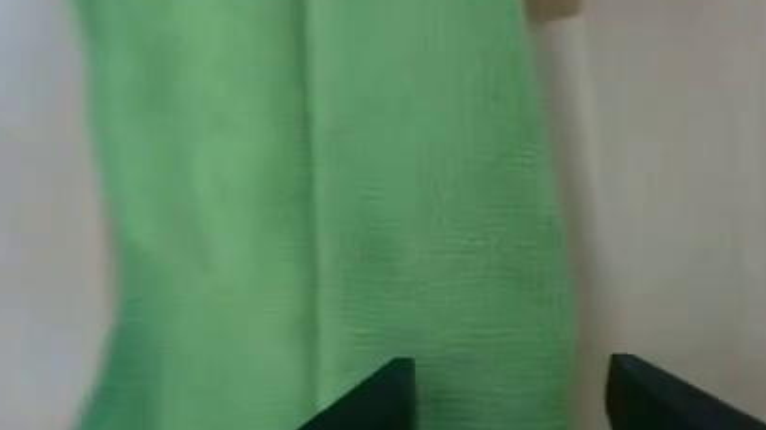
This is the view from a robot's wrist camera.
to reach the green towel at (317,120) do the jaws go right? Nope.
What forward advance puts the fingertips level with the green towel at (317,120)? 51 mm.
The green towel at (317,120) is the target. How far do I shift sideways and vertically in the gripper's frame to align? Left: 42 mm; up: 41 mm.
